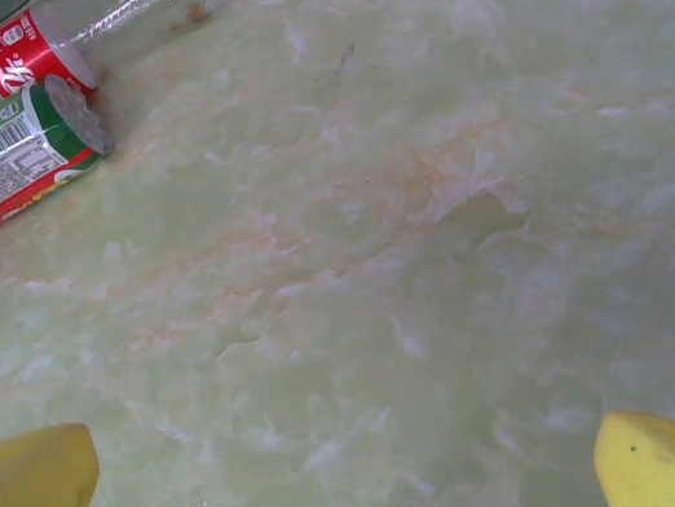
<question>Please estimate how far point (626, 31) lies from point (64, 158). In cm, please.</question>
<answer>34.7 centimetres</answer>
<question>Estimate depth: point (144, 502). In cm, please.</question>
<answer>26.7 centimetres</answer>
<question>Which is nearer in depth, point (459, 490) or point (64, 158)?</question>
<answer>point (459, 490)</answer>
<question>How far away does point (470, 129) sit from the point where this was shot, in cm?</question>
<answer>29.4 centimetres</answer>
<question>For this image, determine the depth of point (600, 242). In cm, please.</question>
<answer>25.7 centimetres</answer>
